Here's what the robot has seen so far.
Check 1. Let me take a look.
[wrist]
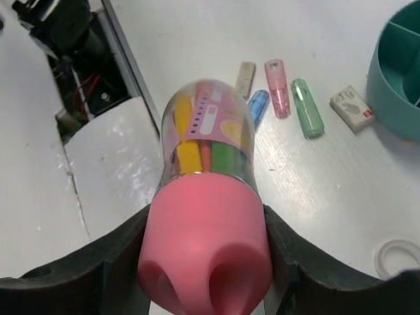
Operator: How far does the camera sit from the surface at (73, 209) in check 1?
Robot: ~0.497 m
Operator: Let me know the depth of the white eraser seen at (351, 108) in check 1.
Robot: ~0.417 m
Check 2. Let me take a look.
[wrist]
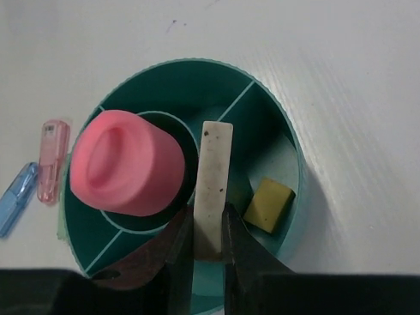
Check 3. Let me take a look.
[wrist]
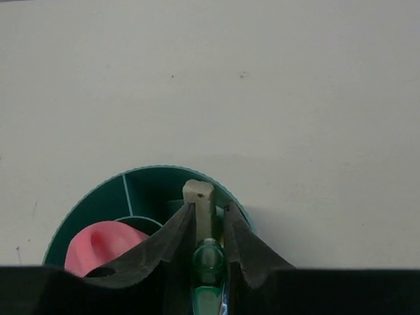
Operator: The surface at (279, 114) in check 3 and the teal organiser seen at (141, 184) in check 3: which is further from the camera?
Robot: The surface at (279, 114) in check 3
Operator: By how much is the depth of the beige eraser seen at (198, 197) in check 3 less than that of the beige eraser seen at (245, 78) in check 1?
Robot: 0.252 m
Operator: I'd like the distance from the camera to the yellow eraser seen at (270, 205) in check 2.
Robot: ~0.215 m
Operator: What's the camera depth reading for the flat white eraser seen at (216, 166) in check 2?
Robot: ~0.132 m
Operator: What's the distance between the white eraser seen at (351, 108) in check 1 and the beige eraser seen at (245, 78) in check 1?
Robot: ~0.149 m
